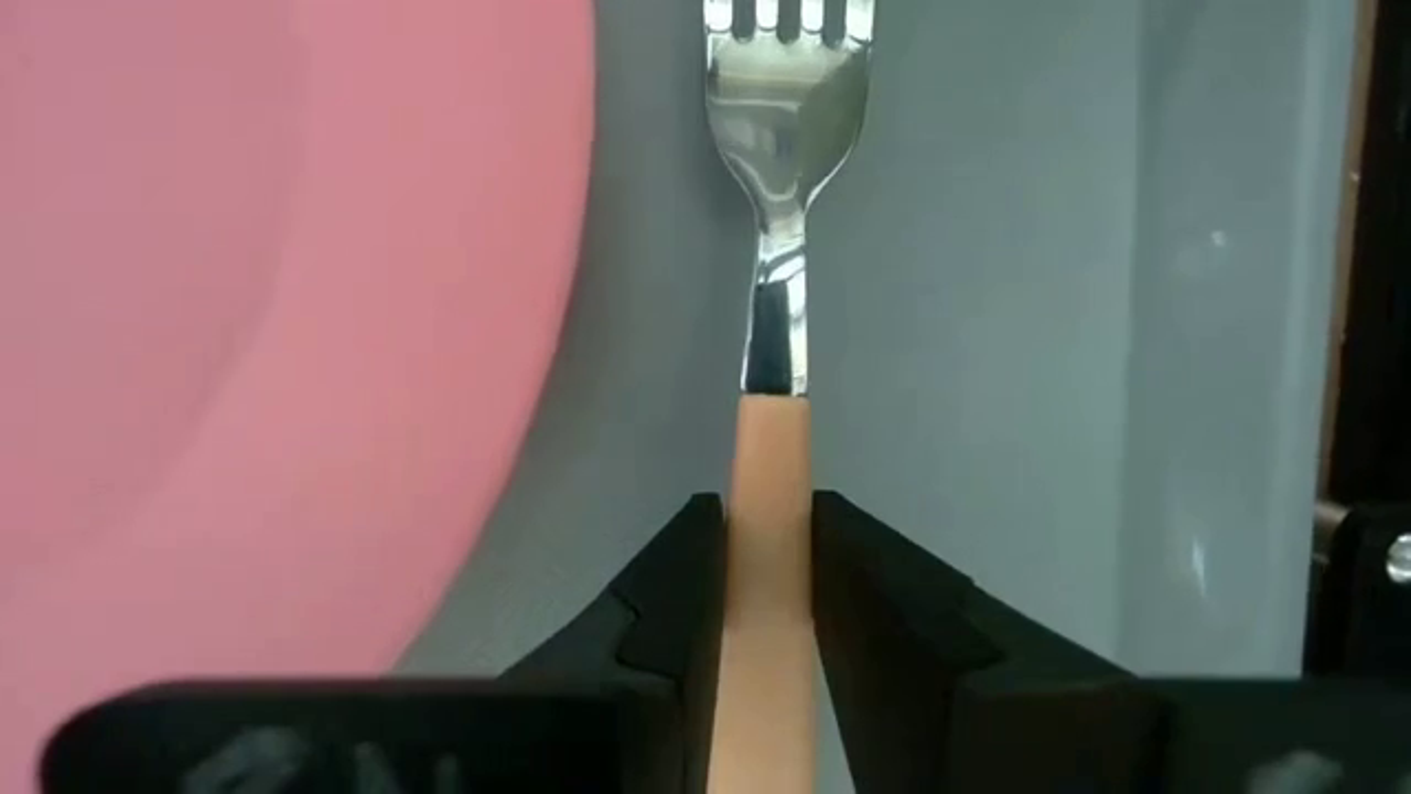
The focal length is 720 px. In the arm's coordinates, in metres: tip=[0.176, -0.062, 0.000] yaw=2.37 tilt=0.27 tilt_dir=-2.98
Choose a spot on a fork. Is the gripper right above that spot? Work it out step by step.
Fork: at (768, 331)
Spot straight below the gripper: (772, 516)
Error right in the image ≈ -0.002 m
Error up in the image ≈ 0.028 m
Image right, in the arm's axes = (cos(yaw), sin(yaw)) = (cos(2.37), sin(2.37)) = (-0.717, 0.697)
Image up, in the arm's axes = (-sin(yaw), cos(yaw)) = (-0.697, -0.717)
Move = error right · image right + error up · image up = -0.002 · (-0.717, 0.697) + 0.028 · (-0.697, -0.717) = (-0.018, -0.021) m
Goal = tip + move = (0.176, -0.062) + (-0.018, -0.021) = (0.158, -0.083) m
Distance to move = √((-0.018)² + (-0.021)²) = 0.028 m
Lined up (within 0.02 m)? 0.028 ≥ 0.02, so no
